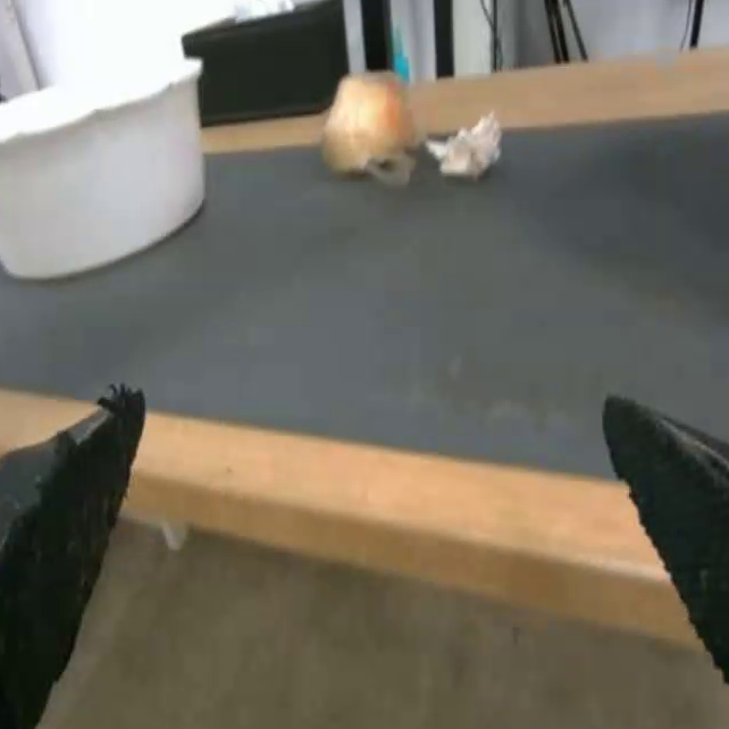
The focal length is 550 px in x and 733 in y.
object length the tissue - 5.2 centimeters
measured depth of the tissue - 44.3 centimeters
